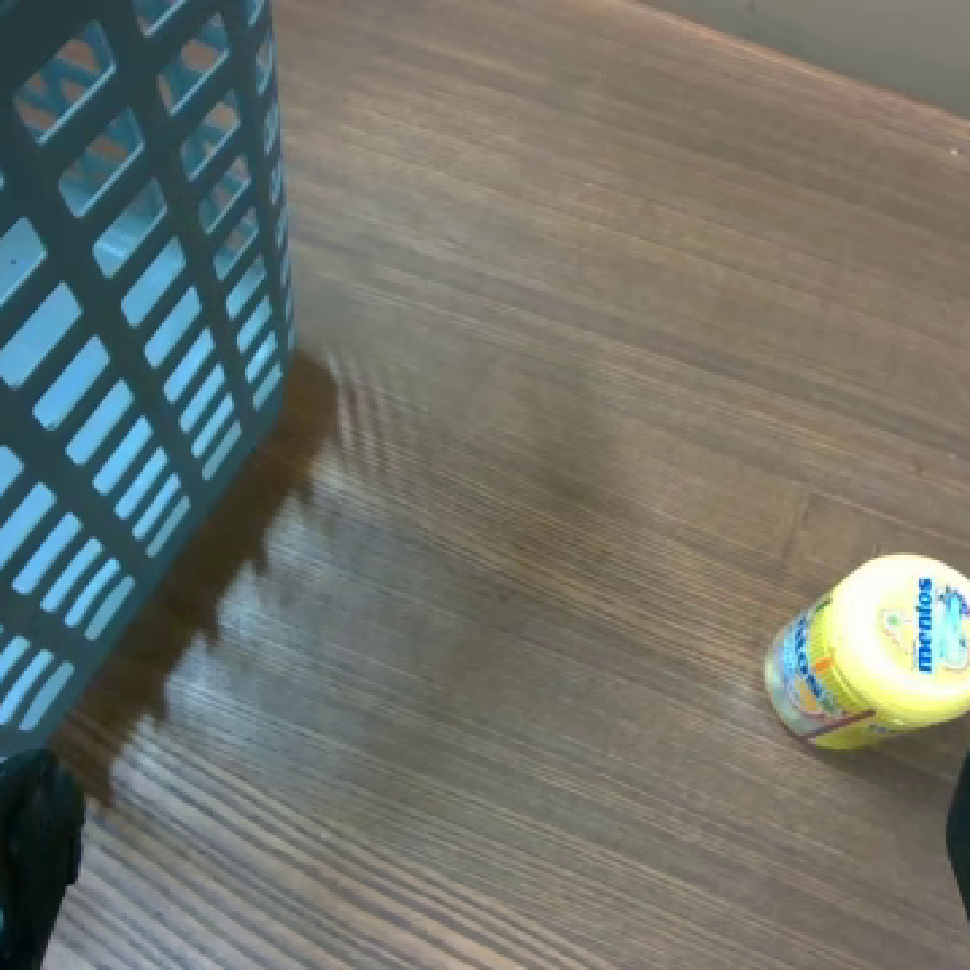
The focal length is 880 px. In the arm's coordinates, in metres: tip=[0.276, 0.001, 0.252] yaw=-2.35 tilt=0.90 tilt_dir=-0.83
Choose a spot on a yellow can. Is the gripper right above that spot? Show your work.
Yellow can: at (887, 658)
Spot straight below the gripper: (467, 873)
Offset right in the image ≈ 0.133 m
Offset up in the image ≈ 0.063 m
Image right, in the arm's axes = (cos(yaw), sin(yaw)) = (cos(-2.35), sin(-2.35)) = (-0.703, -0.711)
Image up, in the arm's axes = (-sin(yaw), cos(yaw)) = (0.711, -0.703)
Move = offset right * image right + offset up * image up = 0.133 * (-0.703, -0.711) + 0.063 * (0.711, -0.703) = (-0.049, -0.139) m
Target = tip + move = (0.276, 0.001) + (-0.049, -0.139) = (0.227, -0.138) m
Length of the move = sqrt((-0.049)^2 + (-0.139)^2) = 0.147 m
Lined up (within 0.02 m)? 0.147 >= 0.02, so no
